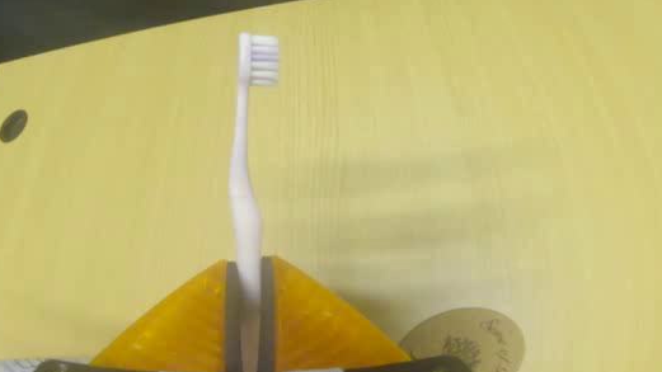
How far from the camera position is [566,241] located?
0.817ft

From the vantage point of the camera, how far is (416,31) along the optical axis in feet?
1.170

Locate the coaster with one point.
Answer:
[466,351]

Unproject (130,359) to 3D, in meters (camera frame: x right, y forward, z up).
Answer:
(-0.044, 0.083, -0.049)

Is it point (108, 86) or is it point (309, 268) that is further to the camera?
point (108, 86)

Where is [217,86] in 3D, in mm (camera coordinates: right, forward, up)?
(-101, 360, 102)

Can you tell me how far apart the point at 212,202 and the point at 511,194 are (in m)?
0.215

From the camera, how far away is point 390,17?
1.216ft

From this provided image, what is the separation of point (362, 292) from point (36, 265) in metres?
0.269

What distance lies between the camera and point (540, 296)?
9.33 inches

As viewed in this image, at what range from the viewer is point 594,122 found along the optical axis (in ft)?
0.924

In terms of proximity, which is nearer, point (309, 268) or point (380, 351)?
point (380, 351)

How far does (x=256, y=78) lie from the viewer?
156mm

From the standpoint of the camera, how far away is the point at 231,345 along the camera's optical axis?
0.316ft

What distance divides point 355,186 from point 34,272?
278 millimetres

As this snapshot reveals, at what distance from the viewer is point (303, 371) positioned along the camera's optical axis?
82 mm

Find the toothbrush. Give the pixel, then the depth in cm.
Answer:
[247,222], 14.9 cm

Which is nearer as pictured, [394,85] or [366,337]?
[366,337]

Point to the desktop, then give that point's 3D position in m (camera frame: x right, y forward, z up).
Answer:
(515, 139), at (0.139, 0.291, 0.034)

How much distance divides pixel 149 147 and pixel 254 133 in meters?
0.097
